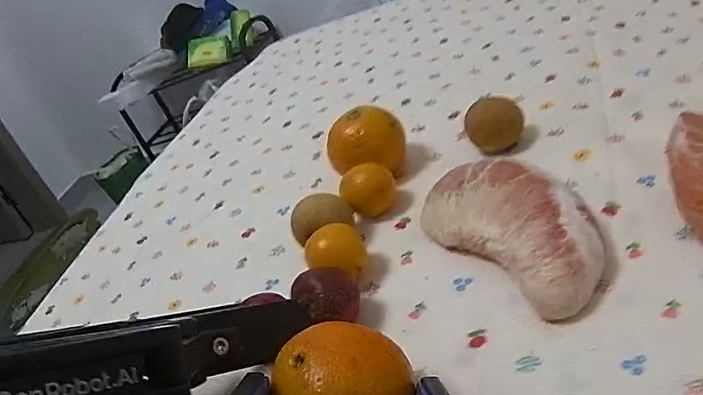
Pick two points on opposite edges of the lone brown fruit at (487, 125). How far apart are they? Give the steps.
Real size ≈ 2.8 cm
Edges: (464, 125), (525, 125)
Size in pixels = 525 - 464 = 61 px
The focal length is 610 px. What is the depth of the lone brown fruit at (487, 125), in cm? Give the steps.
Depth = focal length × real size / size in pixels = 610 × 2.8 / 61 = 28.0 cm
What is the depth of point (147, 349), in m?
0.127
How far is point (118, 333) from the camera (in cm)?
12.6
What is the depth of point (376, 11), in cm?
53.5
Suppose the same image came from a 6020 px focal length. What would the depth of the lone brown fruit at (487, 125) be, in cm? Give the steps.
Depth = focal length × real size / size in pixels = 6020 × 2.8 / 61 = 276.3 cm
